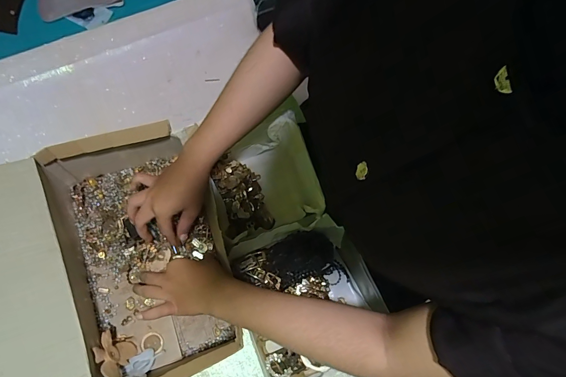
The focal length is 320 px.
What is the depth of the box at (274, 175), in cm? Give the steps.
Endpoints: (287, 99), (339, 246)
True span ≈ 24.6 cm
Apparent span = sqrt((339 - 287)^2 + (246 - 99)^2) = 156 px
Depth = focal length * true span / apparent span = 320 * 24.6 / 156 = 50.5 cm
